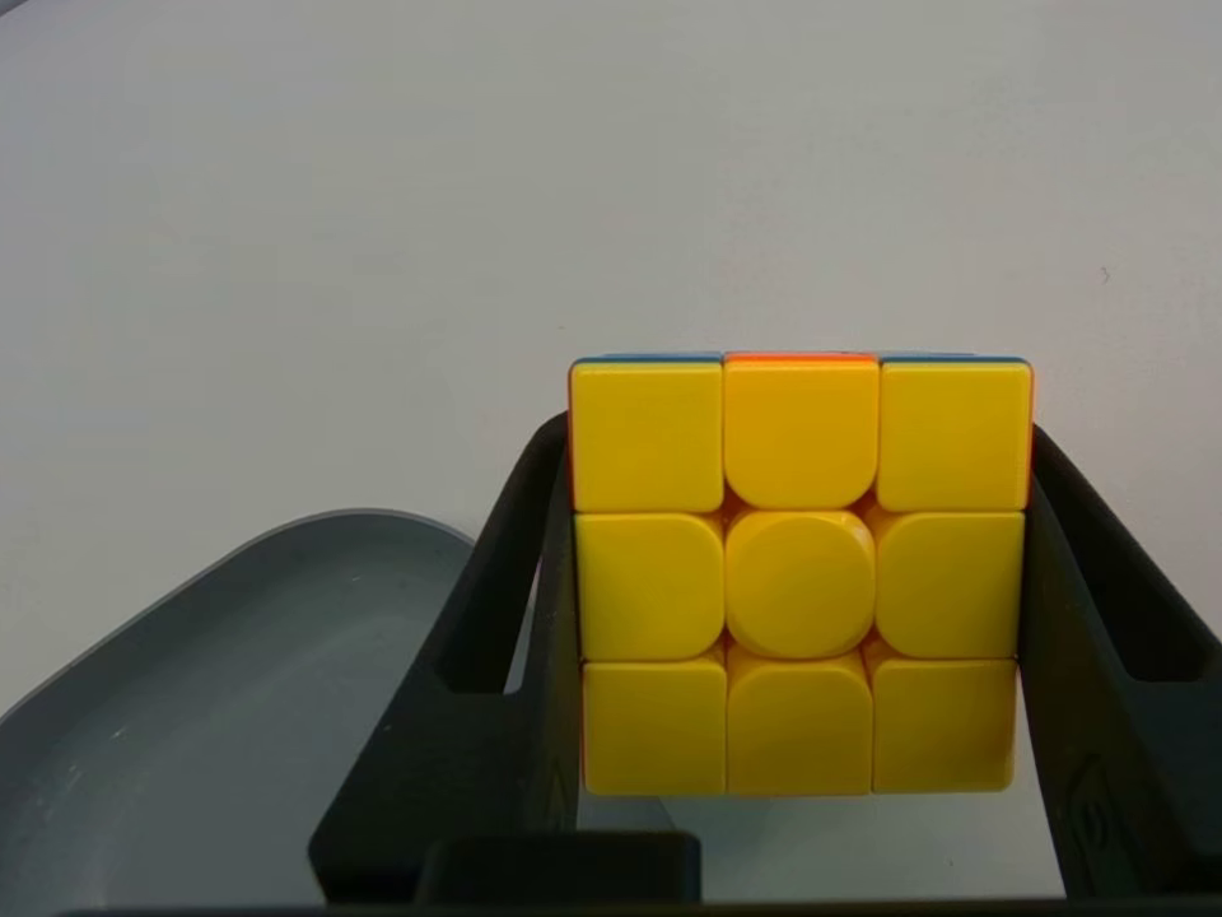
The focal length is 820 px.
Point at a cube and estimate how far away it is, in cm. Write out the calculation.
Position in the image: (801, 702)
Opposite edges: (727, 720), (872, 720)
Size in the image = 872 - 727 = 145 px
Actual size: about 2.0 cm
Depth = focal length * actual size / size in the image = 820 * 2.0 / 145 = 11.3 cm
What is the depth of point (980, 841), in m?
0.164
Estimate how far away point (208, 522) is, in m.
0.196
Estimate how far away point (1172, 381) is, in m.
0.182
